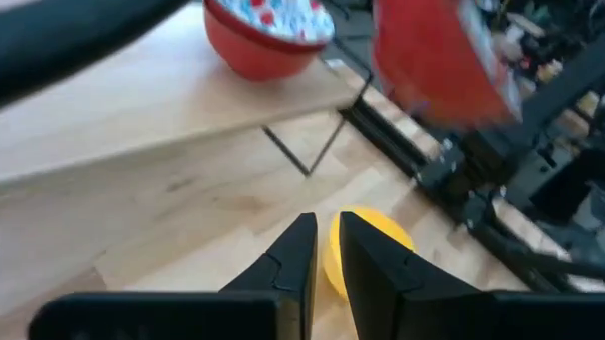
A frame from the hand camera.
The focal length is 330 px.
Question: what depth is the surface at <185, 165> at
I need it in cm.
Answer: 40 centimeters

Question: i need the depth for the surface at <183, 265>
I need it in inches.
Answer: 13 inches

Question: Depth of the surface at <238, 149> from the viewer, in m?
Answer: 0.46 meters

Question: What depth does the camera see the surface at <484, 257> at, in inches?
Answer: 20 inches

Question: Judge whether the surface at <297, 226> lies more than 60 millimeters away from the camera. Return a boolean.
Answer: true

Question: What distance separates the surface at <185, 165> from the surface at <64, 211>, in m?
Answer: 0.14 meters

